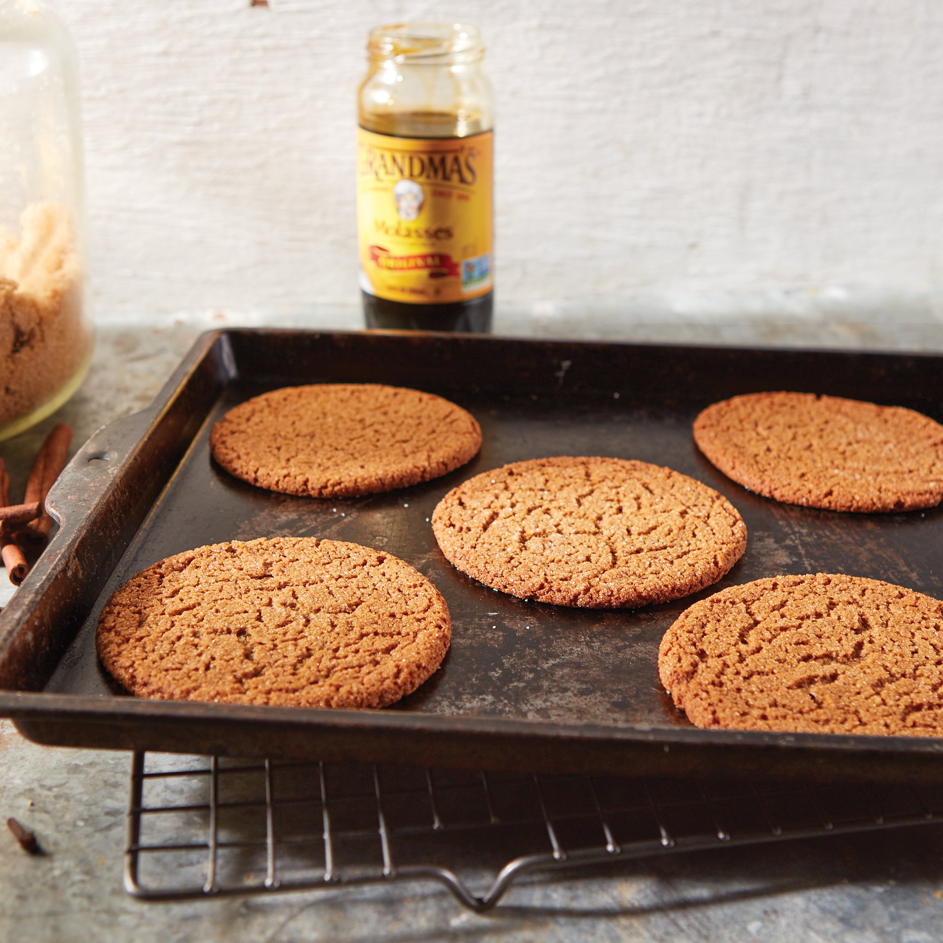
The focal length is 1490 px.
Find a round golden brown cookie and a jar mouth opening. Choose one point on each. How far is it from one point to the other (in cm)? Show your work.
Round golden brown cookie: pixel (276, 625), depth: about 54.2 cm
Jar mouth opening: pixel (425, 43), depth: about 69.3 cm
Gap across the image: about 26.0 cm
Depth gap = 69.3 - 54.2 = 15.1 cm
Distance = sqrt(gap across the image^2 + depth gap^2) = sqrt(26.0^2 + 15.1^2) = 30.1 cm
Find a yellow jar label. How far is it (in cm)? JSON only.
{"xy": [424, 217], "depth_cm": 69.9}
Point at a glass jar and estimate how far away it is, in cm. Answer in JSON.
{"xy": [425, 178], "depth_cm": 69.0}
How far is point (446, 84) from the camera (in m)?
0.703
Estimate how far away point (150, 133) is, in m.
0.806
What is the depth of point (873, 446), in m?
0.656
